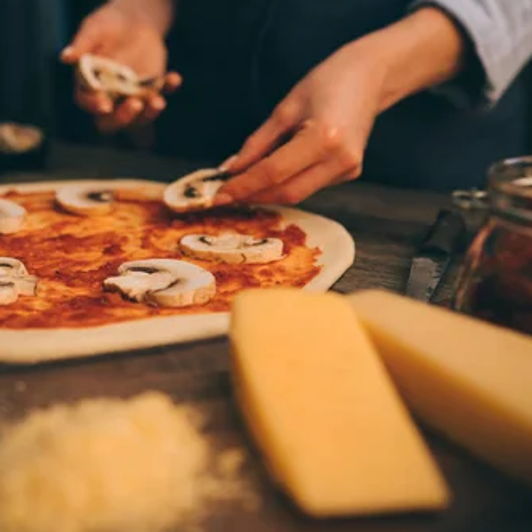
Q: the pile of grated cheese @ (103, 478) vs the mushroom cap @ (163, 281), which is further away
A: The mushroom cap is further.
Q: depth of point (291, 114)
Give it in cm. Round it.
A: Roughly 74 cm from the viewpoint.
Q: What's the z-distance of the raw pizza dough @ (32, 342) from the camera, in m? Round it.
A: About 0.56 m from the camera.
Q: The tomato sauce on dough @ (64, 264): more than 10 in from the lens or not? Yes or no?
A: Yes.
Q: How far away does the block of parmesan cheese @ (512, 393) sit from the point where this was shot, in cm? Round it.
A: Roughly 44 cm from the viewpoint.
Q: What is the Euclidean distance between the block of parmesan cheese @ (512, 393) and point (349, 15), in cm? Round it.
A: Looks like 51 cm.
